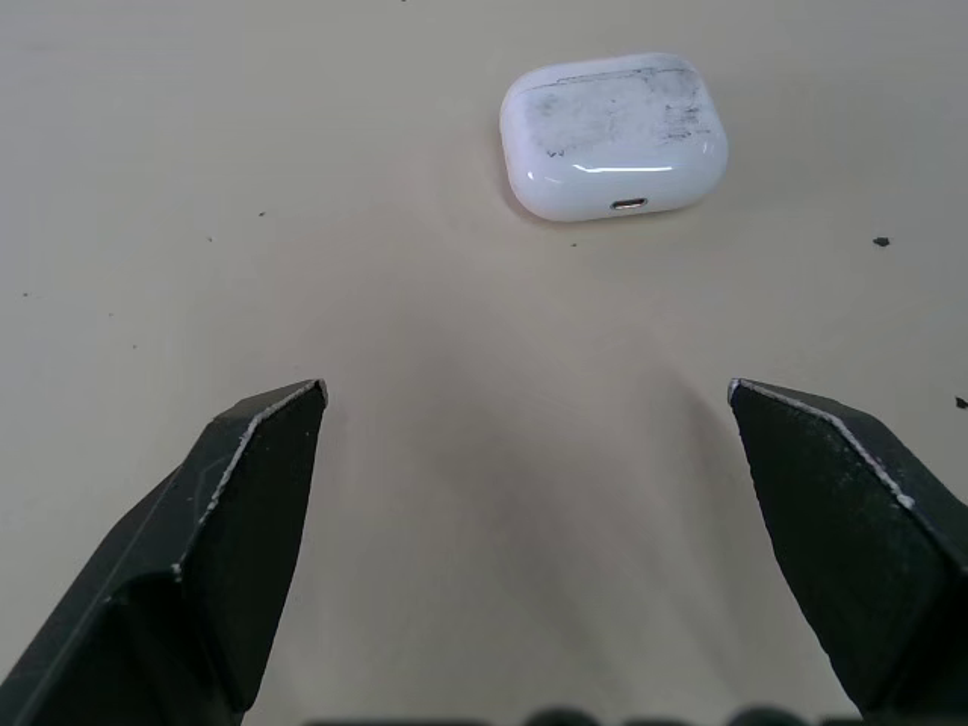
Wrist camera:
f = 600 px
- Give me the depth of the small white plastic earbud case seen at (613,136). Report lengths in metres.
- ~0.127 metres
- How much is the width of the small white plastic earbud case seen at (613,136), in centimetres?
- ~4.7 centimetres
